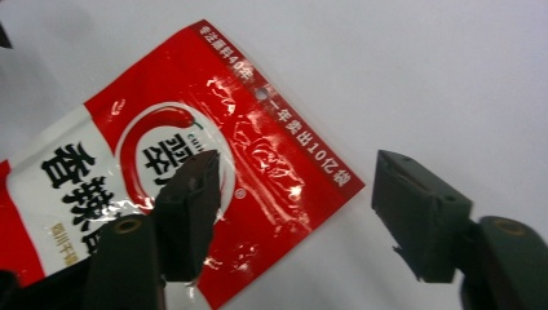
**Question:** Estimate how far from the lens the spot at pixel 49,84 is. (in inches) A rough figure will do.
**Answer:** From where the picture was taken, the spot at pixel 49,84 is about 8 inches away.

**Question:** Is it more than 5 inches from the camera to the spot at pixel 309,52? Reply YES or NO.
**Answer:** YES

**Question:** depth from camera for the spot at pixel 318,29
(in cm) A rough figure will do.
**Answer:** Relative to the camera, the spot at pixel 318,29 sits at a depth of 18 centimetres.

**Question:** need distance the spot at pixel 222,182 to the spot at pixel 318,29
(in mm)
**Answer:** Straight-line distance, the spot at pixel 222,182 to the spot at pixel 318,29: 118 millimetres.

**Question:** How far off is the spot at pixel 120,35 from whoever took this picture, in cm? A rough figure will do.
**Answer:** The camera is separated from the spot at pixel 120,35 by 20 centimetres.

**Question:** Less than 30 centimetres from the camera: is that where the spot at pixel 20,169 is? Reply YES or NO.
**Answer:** YES

